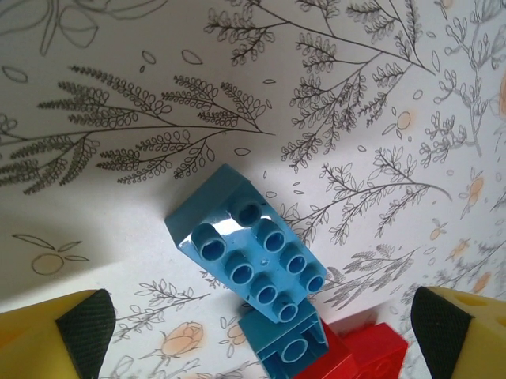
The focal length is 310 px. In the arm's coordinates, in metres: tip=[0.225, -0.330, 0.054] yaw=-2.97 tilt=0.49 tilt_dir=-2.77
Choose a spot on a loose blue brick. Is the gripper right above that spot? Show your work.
Loose blue brick: at (249, 265)
Spot straight below the gripper: (240, 275)
Error right in the picture ≈ 0.003 m
Error up in the picture ≈ 0.004 m
Picture right, in the arm's axes = (cos(yaw), sin(yaw)) = (cos(-2.97), sin(-2.97)) = (-0.985, -0.171)
Picture up, in the arm's axes = (-sin(yaw), cos(yaw)) = (0.171, -0.985)
Move = error right × picture right + error up × picture up = 0.003 × (-0.985, -0.171) + 0.004 × (0.171, -0.985) = (-0.002, -0.004) m
Target = tip + move = (0.225, -0.330) + (-0.002, -0.004) = (0.223, -0.334) m
Length of the move = √((-0.002)² + (-0.004)²) = 0.004 m
Lined up (within 0.02 m)? 0.004 < 0.02, so yes
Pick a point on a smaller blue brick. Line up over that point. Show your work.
Smaller blue brick: at (288, 348)
Spot straight below the gripper: (240, 275)
Error right in the picture ≈ 0.023 m
Error up in the picture ≈ -0.050 m
Picture right, in the arm's axes = (cos(yaw), sin(yaw)) = (cos(-2.97), sin(-2.97)) = (-0.985, -0.171)
Picture up, in the arm's axes = (-sin(yaw), cos(yaw)) = (0.171, -0.985)
Move = error right × picture right + error up × picture up = 0.023 × (-0.985, -0.171) + (-0.050) × (0.171, -0.985) = (-0.031, 0.045) m
Target = tip + move = (0.225, -0.330) + (-0.031, 0.045) = (0.194, -0.285) m
Length of the move = √((-0.031)² + 0.045²) = 0.055 m
Lined up before the move (within 0.02 m)? 0.055 ≥ 0.02, so no
